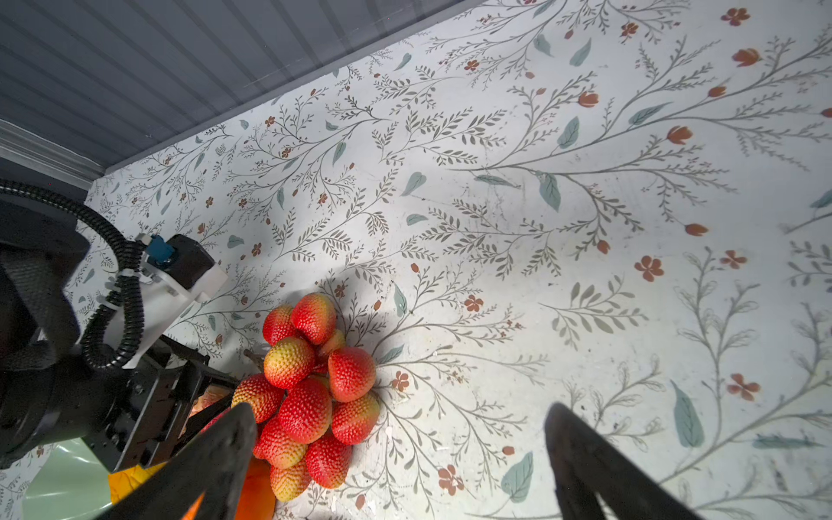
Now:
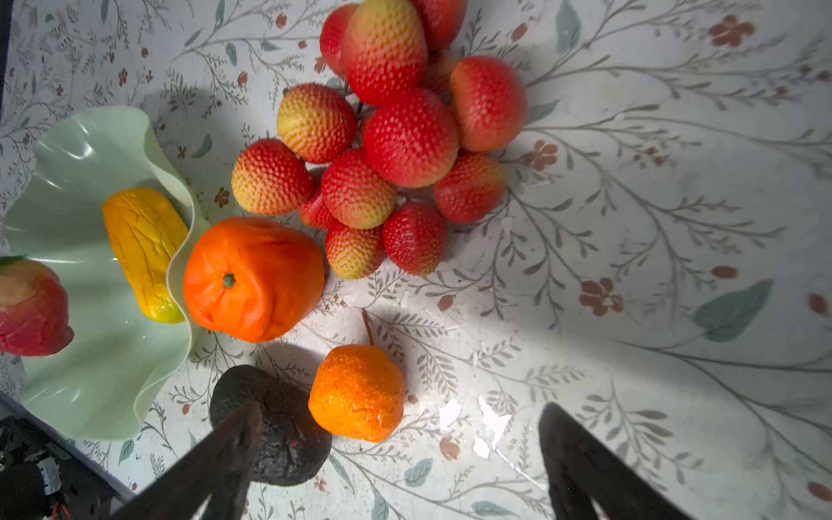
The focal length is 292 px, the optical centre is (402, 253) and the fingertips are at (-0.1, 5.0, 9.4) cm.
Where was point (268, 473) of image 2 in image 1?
out of view
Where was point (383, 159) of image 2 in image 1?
[287, 432]
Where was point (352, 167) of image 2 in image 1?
[276, 431]
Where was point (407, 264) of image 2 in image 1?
[322, 483]
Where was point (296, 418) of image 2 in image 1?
out of view
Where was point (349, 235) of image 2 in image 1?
[282, 471]
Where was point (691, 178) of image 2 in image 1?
[477, 389]
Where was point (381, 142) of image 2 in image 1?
[285, 424]
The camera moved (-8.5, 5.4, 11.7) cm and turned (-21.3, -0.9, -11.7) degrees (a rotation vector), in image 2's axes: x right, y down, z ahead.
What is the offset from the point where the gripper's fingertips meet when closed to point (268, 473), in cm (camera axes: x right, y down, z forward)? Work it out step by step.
In image 1: out of view, so can't triangulate
Estimated depth ~ 16.2 cm
Right of the camera ~ -7.4 cm
Down from the camera ~ 11.4 cm
From the fingertips = (right, down, depth) - fingertips = (-7.4, 11.4, 16.2) - (-0.1, 5.0, 9.4) = (-7.3, 6.4, 6.8) cm
Would closing now pinch that exact spot? no
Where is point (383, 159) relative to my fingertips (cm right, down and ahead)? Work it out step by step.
In image 1: (287, 432)
Lens distortion: small, but non-square pixels can throw off triangulation
Estimated depth ~ 11.8 cm
Right of the camera ~ -0.7 cm
Down from the camera ~ -3.6 cm
From the fingertips = (right, down, depth) - fingertips = (-0.7, -3.6, 11.8) - (-0.1, 5.0, 9.4) = (-0.6, -8.6, 2.4) cm
Would closing now pinch that exact spot? no
